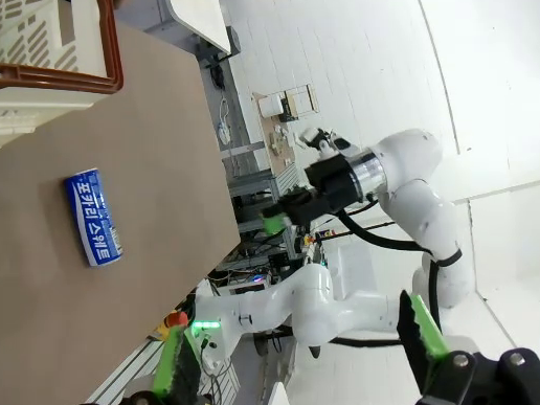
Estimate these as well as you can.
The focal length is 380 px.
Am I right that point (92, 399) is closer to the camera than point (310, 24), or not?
Yes.
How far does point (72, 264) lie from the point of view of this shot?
0.47 m.
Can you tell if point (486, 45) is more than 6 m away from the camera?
No.
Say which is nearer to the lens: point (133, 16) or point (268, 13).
Point (133, 16).
